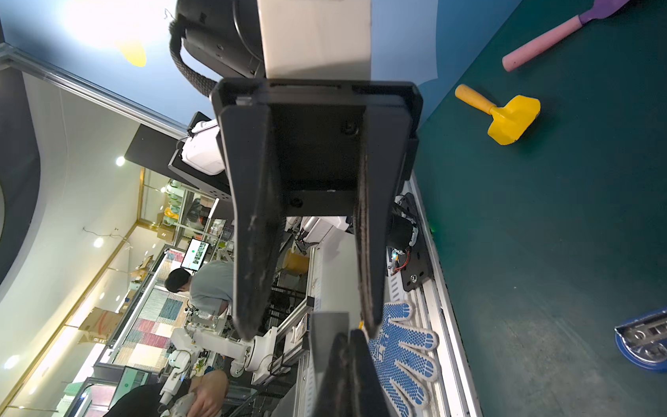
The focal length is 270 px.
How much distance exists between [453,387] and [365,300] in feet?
1.192

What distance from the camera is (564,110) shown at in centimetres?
33.6

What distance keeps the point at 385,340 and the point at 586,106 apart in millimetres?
447

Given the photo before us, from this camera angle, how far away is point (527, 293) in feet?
1.017

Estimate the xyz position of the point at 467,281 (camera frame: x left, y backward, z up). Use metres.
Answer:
(-0.199, -0.392, -0.100)

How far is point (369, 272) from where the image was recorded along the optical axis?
3.49 inches

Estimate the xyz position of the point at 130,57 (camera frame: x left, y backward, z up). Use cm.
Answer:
(48.2, -63.3, 33.6)

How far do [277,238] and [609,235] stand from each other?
33.5 centimetres

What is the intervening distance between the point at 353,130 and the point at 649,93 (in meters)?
0.362

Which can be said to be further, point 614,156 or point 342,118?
point 614,156

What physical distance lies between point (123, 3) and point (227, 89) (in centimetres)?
69.7

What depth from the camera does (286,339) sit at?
96.3 centimetres

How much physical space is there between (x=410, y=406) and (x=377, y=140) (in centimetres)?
43.7

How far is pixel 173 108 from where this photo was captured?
712 mm

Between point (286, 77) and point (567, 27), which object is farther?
point (567, 27)

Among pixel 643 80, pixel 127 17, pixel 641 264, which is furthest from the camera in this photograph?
pixel 127 17

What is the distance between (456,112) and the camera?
54.1cm

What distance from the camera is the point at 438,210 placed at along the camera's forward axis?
19.70 inches

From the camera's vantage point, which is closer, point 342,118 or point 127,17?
point 342,118

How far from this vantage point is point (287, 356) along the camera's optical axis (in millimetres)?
861

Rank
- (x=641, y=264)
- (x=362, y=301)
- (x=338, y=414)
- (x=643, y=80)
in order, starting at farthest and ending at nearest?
1. (x=643, y=80)
2. (x=641, y=264)
3. (x=362, y=301)
4. (x=338, y=414)

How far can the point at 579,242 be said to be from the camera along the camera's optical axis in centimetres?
27.8

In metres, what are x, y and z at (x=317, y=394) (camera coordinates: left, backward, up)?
(0.004, -0.071, -0.044)
